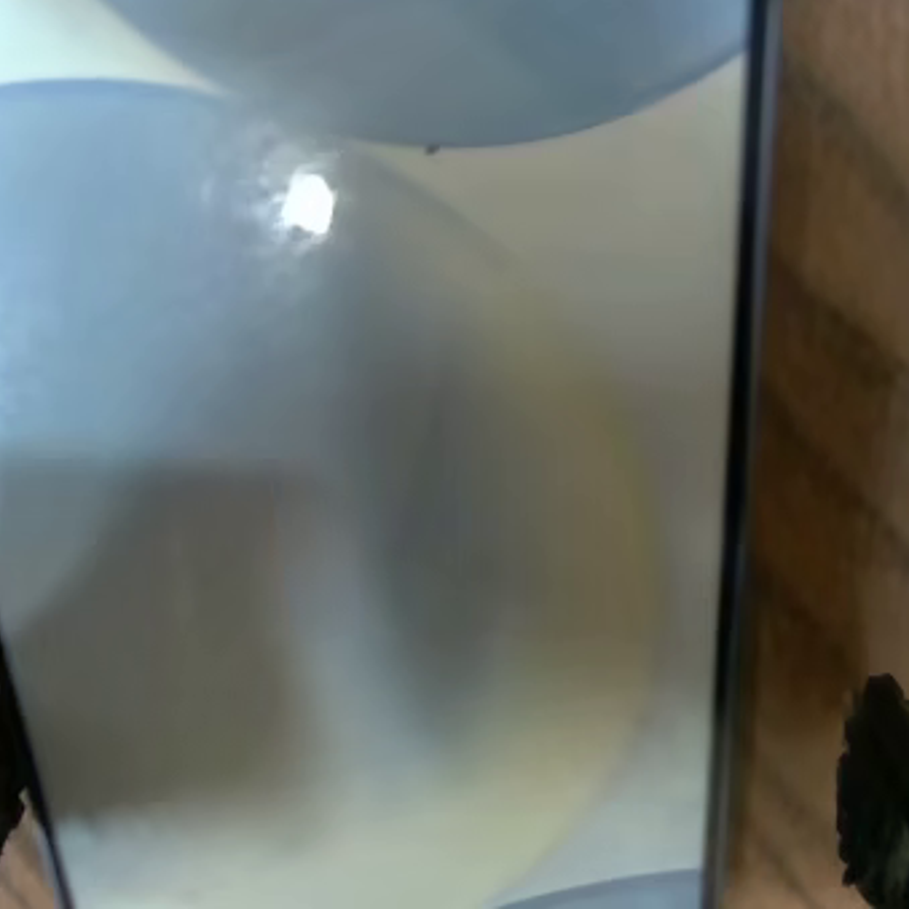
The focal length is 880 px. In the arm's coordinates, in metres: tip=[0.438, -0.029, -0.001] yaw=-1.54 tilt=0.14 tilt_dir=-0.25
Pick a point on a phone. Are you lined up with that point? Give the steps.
Phone: pixel (317, 197)
Spot straight below the gripper: (433, 732)
Offset right in the image ≈ -0.010 m
Offset up in the image ≈ 0.056 m
Image right, in the arm's axes = (cos(yaw), sin(yaw)) = (cos(-1.54), sin(-1.54)) = (0.031, -1.000)
Image up, in the arm's axes = (-sin(yaw), cos(yaw)) = (1.000, 0.031)
Move = offset right * image right + offset up * image up = -0.010 * (0.031, -1.000) + 0.056 * (1.000, 0.031) = (0.056, 0.012) m
Goal = tip + move = (0.438, -0.029) + (0.056, 0.012) = (0.494, -0.017) m
Distance to move = sqrt(0.056^2 + 0.012^2) = 0.057 m
Lined up (within 0.02 m)? 0.057 >= 0.02, so no
